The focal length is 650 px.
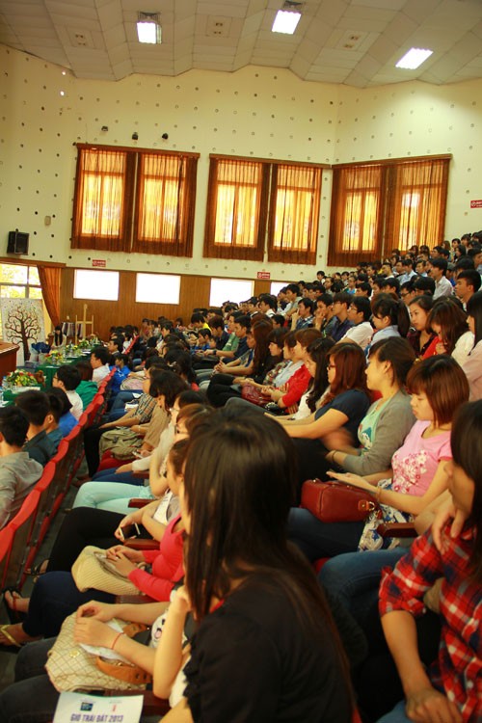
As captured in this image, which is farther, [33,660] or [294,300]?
[294,300]

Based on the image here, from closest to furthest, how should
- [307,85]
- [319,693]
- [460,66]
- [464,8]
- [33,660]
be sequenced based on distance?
1. [319,693]
2. [33,660]
3. [464,8]
4. [460,66]
5. [307,85]

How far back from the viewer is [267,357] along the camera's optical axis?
7059mm

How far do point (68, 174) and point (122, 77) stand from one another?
112 inches

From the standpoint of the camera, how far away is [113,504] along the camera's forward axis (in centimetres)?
351

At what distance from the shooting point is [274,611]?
1.15 metres

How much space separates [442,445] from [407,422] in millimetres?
509

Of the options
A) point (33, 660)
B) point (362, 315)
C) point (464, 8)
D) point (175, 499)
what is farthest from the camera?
point (464, 8)

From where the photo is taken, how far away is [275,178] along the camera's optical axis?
57.2 feet

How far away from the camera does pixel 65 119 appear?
16844mm

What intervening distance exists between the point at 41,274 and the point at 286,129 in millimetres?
7487

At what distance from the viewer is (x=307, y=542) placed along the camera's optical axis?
8.58 ft

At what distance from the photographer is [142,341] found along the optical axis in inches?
569

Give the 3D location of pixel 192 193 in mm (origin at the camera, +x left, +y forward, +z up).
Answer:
(1295, 17422, 4476)

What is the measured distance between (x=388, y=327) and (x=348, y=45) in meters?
11.0

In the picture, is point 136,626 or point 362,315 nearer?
point 136,626

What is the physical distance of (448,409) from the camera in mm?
2494

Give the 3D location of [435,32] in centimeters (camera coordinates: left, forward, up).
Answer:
(-384, 1295, 651)

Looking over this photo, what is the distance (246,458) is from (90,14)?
14.0 metres

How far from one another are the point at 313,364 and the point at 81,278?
562 inches

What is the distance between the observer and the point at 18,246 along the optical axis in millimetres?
15992

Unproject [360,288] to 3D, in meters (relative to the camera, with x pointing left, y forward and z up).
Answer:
(-1.83, 10.05, 1.12)

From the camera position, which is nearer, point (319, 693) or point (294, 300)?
point (319, 693)
